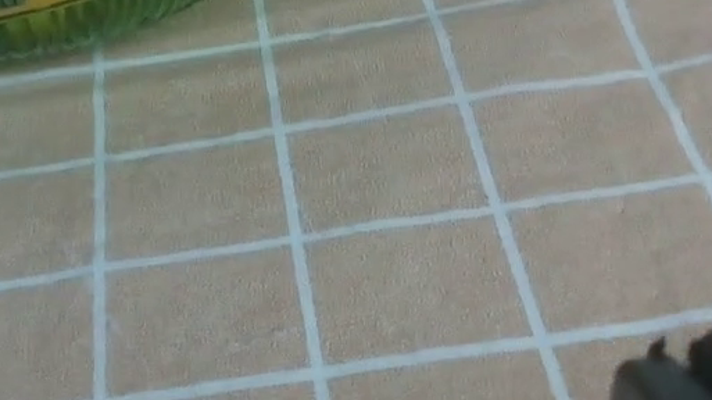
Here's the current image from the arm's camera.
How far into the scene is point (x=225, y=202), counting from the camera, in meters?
Approximately 0.316 metres

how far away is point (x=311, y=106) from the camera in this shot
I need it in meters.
Approximately 0.339 metres

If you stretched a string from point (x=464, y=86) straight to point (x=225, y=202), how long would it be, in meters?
Approximately 0.072 metres

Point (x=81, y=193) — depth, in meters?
Approximately 0.321 metres

